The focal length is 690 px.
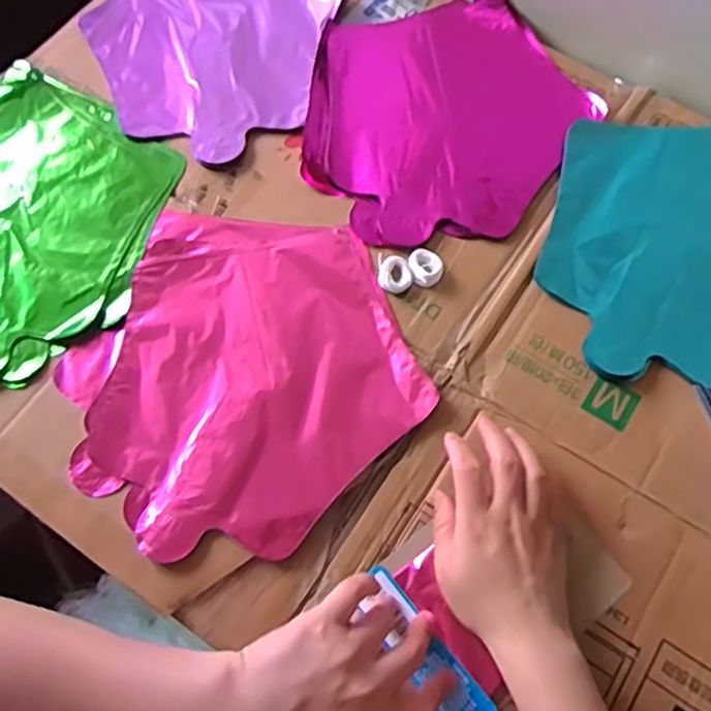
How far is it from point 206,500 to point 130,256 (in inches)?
8.11

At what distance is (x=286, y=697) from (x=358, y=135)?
0.430m

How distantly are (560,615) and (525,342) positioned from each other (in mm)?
196

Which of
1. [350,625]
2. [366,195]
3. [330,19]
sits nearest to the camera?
[350,625]

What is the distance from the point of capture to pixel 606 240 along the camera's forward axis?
54.7 cm

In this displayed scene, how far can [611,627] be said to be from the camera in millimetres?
448

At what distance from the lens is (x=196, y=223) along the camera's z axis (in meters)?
0.556

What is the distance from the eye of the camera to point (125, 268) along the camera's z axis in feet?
1.774

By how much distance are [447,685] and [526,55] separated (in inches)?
20.68

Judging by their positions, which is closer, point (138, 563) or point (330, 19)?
point (138, 563)

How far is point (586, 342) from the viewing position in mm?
514

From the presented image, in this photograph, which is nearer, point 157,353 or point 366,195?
point 157,353

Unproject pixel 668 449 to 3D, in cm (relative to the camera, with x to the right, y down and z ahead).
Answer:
(22.3, 6.7, 49.0)

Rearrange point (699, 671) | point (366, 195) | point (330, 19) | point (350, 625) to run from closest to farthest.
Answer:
1. point (350, 625)
2. point (699, 671)
3. point (366, 195)
4. point (330, 19)

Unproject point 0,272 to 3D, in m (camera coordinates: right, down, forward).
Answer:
(-0.280, -0.066, 0.541)

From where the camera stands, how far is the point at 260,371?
50.8 centimetres

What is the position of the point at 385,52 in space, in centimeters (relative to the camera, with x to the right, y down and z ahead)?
(2.8, -27.8, 62.9)

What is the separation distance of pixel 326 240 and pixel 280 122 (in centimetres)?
12.7

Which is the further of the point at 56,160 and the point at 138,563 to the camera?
the point at 56,160

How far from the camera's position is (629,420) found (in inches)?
19.56

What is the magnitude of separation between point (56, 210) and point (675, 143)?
1.720 feet

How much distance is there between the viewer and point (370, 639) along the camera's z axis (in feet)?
1.280

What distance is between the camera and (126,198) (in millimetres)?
564
